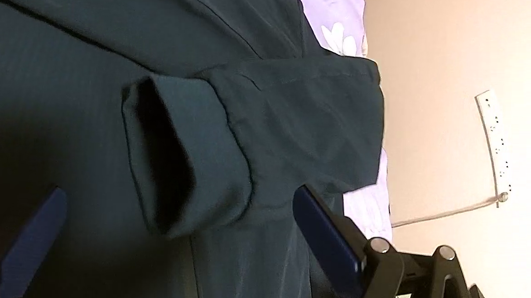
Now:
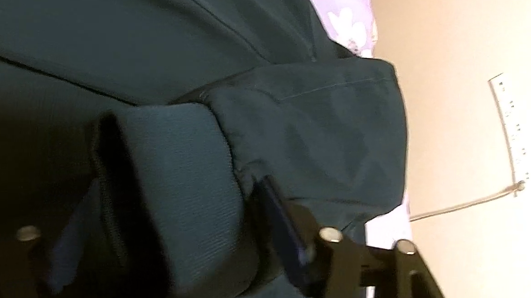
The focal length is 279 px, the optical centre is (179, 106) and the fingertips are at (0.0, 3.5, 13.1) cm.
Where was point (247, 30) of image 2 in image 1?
[249, 32]
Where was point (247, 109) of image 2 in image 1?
[235, 88]
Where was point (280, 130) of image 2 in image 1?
[260, 106]
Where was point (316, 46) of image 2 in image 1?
[305, 51]
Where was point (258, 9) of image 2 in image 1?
[258, 17]
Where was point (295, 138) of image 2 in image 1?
[272, 114]
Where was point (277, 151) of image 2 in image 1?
[258, 121]
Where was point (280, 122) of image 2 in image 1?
[260, 101]
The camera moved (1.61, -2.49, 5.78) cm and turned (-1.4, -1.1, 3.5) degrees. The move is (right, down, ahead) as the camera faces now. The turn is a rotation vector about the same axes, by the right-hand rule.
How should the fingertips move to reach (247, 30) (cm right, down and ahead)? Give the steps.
Match in image 1: (249, 32)
Lens distortion: small
Without the rotation = (249, 32) rotated by (1.4, 1.1, -3.5) degrees = (250, 20)
Disparity in y = 20 − 30 = -10 px
Pixels from centre = 20 − 106 = -86 px
Depth = (focal length × move down − pixels from centre × move ahead) / disparity = (279 × (-2.49) − (-86) × 5.78) / (-10) = (-694.71 − (-497.08)) / (-10) = -197.63 / (-10) = 19.8 cm
Right of the camera ≈ 5.0 cm
Down from the camera ≈ -5.7 cm
Offset = (right, down, depth) − fingertips = (5.0, -5.7, 19.8) − (0.0, 3.5, 13.1) = (5.0, -9.2, 6.7) cm
Between the fingers? no
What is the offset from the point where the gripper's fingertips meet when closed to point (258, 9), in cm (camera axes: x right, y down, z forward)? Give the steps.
Match in image 1: (258, 17)
Lens distortion: small
Without the rotation = (258, 17) rotated by (1.4, 1.1, -3.5) degrees = (259, 4)
Disparity in y = 4 − 9 = -5 px, too small to triangulate
Depth by eye ≈ 21.9 cm
Right of the camera ≈ 6.7 cm
Down from the camera ≈ -8.3 cm
Offset = (right, down, depth) − fingertips = (6.7, -8.3, 21.9) − (0.0, 3.5, 13.1) = (6.7, -11.8, 8.8) cm
Between the fingers? no
